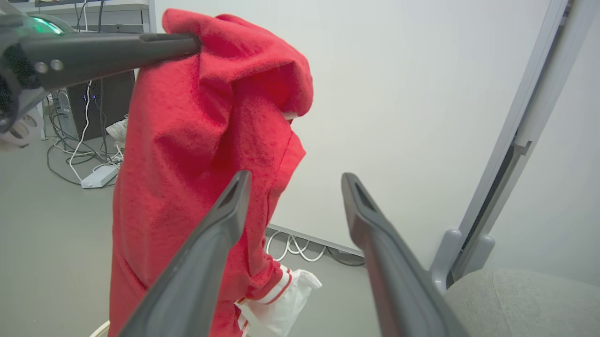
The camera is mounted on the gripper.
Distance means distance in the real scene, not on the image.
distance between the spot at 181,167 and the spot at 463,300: 44.5 cm
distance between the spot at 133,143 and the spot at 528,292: 48.8 cm
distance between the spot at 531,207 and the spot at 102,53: 79.5 cm
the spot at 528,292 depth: 30.2 cm
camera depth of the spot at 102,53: 10.5 cm
